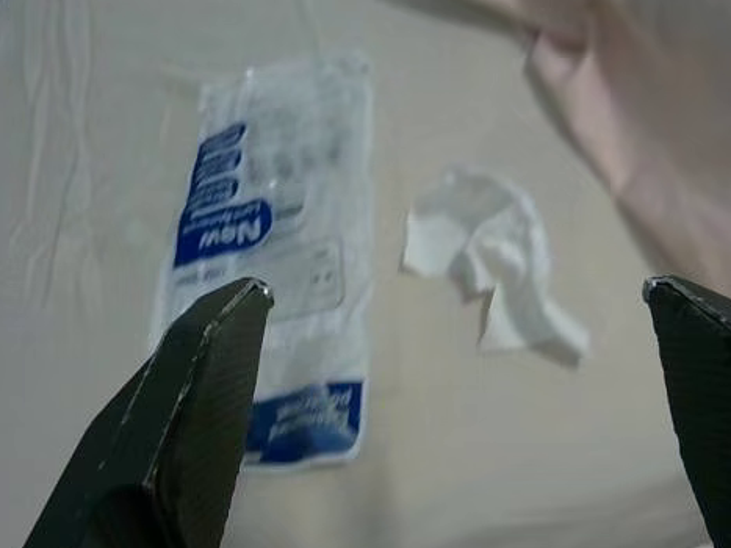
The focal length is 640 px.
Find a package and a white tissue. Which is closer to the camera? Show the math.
Package: at (276, 213), depth: about 46.1 cm
White tissue: at (475, 229), depth: about 40.4 cm
Compare the depths: 40.4 < 46.1
Closer: white tissue
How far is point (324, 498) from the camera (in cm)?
37.4
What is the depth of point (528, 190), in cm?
42.0
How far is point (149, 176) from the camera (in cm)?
54.5
